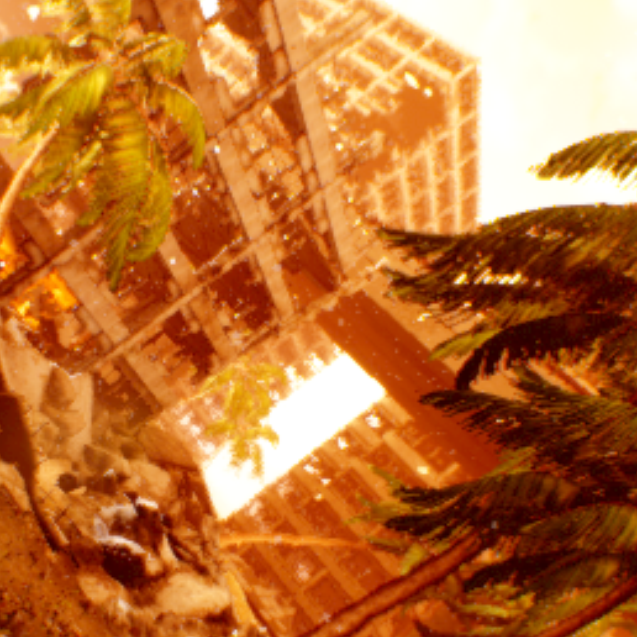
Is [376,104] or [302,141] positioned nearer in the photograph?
[302,141]

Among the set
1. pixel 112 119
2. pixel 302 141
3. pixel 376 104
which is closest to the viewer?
pixel 112 119

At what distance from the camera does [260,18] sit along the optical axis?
23300mm

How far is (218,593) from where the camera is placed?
19365 millimetres

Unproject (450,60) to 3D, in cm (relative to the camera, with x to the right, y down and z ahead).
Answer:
(1082, -2200, 7563)

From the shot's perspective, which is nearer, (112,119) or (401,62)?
(112,119)

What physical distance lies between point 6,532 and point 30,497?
6.52 ft

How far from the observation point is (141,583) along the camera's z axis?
1794 cm

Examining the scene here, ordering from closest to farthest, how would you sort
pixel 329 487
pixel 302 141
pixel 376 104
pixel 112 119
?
pixel 112 119, pixel 302 141, pixel 329 487, pixel 376 104

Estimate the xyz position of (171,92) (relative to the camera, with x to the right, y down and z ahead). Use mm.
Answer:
(-3045, -4393, 16232)

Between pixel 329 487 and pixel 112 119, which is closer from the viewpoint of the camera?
pixel 112 119

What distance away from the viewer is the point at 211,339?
3040 cm

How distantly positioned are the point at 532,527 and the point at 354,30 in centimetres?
2115

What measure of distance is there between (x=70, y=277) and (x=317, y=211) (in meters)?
10.0

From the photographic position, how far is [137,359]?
92.7 ft

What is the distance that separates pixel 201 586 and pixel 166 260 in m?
11.4

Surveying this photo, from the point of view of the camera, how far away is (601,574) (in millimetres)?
8467

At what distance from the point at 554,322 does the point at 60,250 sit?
632 inches

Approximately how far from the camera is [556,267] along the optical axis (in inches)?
450

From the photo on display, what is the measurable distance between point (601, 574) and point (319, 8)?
78.8 metres

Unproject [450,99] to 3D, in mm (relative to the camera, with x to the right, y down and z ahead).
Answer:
(10555, -18036, 73050)

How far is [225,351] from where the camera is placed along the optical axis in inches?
1241

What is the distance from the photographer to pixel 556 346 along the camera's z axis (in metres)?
12.0
